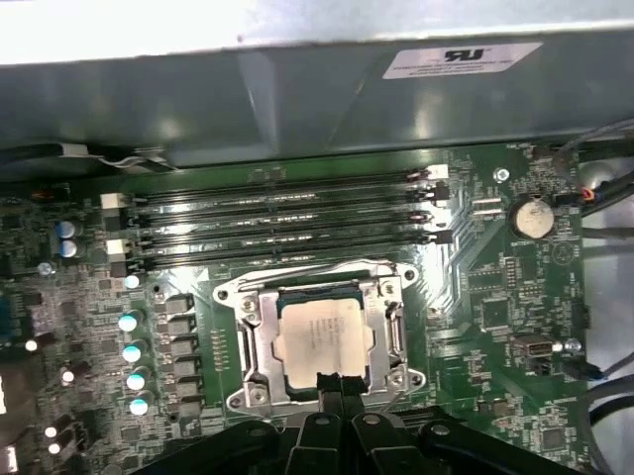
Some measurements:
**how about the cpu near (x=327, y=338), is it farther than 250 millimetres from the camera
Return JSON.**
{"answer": false}

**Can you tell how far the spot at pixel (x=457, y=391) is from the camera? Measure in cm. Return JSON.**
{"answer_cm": 21.0}

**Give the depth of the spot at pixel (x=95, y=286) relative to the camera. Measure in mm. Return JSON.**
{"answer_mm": 192}

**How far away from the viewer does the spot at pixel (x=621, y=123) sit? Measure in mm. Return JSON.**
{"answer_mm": 166}

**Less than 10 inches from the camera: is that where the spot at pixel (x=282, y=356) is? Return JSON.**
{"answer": true}

